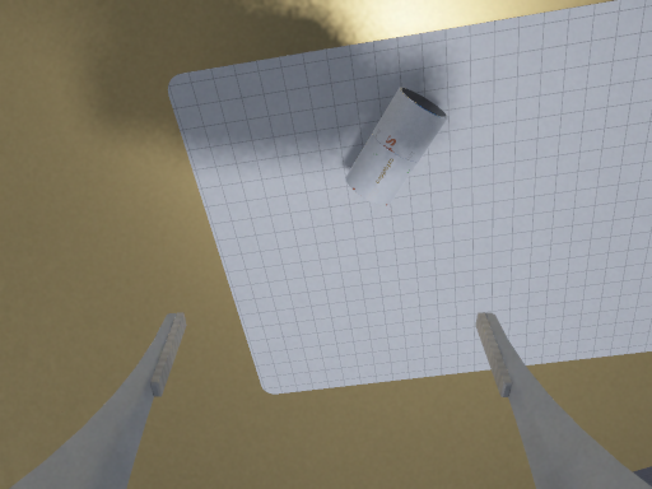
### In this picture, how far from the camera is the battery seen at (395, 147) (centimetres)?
~24cm

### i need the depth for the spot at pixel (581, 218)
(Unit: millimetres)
~284mm

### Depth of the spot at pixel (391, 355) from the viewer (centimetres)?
~34cm

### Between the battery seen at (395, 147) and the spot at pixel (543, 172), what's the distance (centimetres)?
~9cm

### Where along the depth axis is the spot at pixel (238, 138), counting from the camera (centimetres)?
~26cm

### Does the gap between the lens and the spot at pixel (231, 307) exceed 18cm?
Yes

